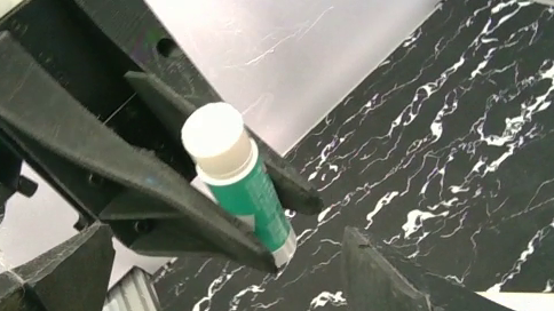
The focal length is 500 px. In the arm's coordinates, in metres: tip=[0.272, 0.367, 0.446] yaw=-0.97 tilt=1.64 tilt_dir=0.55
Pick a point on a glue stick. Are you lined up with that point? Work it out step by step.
Glue stick: at (219, 145)
Where the gripper would land, going straight down: (252, 263)
Offset right in the picture ~ 0.015 m (as if seen from straight overhead; perspective puts the point's pixel left of the landing spot)
Offset up in the picture ~ 0.011 m
Picture right, in the arm's axes = (cos(yaw), sin(yaw)) = (cos(-0.97), sin(-0.97)) = (0.565, -0.825)
Picture up, in the arm's axes = (-sin(yaw), cos(yaw)) = (0.825, 0.565)
Move = offset right * picture right + offset up * picture up = 0.015 * (0.565, -0.825) + 0.011 * (0.825, 0.565) = (0.018, -0.006) m
New position = tip + move = (0.272, 0.367) + (0.018, -0.006) = (0.290, 0.361) m
Distance to move = sqrt(0.018**2 + (-0.006)**2) = 0.019 m
Lined up (within 0.02 m)? 0.019 < 0.02, so yes
